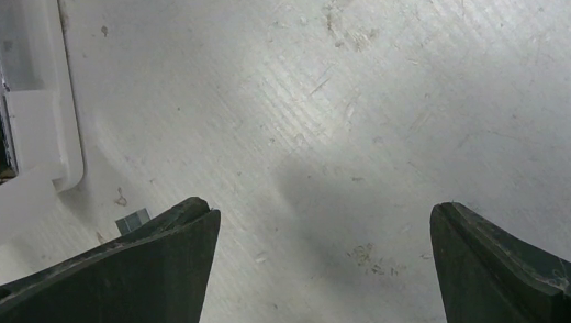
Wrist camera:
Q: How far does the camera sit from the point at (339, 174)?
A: 6.9 inches
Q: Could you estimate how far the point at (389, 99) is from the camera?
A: 6.4 inches
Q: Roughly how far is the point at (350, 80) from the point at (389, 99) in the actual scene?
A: 0.6 inches
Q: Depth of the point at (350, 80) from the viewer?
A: 6.6 inches
